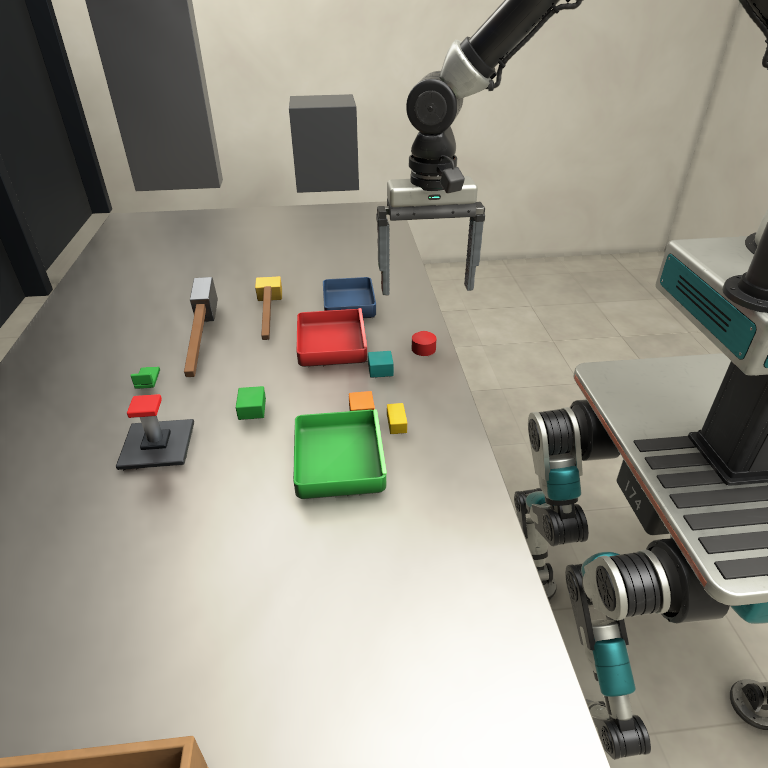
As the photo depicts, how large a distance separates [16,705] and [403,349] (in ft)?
2.366

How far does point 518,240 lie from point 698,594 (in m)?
2.424

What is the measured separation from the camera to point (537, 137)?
271.3 cm

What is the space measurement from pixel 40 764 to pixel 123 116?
1.772m

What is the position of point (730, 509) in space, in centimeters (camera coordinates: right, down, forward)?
(53.2, 19.3, 89.0)

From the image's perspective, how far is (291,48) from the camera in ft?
7.847

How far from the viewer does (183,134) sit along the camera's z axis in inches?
70.46

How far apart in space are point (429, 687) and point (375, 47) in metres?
2.521

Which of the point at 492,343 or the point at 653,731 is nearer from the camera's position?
the point at 653,731

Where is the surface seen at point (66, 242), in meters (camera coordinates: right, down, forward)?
(-0.839, -0.374, 1.532)

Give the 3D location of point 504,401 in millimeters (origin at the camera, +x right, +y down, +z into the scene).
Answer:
(440, 64, 2115)

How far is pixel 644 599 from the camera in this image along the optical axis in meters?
0.861

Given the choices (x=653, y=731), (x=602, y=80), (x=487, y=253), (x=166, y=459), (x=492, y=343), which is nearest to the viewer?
(x=166, y=459)

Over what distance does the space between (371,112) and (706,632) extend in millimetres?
2307

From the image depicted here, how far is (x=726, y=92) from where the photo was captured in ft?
8.467

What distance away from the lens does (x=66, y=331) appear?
43.11 inches

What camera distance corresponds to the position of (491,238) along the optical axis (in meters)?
2.993

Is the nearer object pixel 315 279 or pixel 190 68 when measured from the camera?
pixel 315 279

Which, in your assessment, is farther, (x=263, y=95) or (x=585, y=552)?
(x=263, y=95)

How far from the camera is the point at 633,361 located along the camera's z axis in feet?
3.964

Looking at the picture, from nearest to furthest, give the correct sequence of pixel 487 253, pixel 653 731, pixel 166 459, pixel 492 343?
1. pixel 166 459
2. pixel 653 731
3. pixel 492 343
4. pixel 487 253

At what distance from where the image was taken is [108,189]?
8.684 feet

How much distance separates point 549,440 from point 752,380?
0.375m
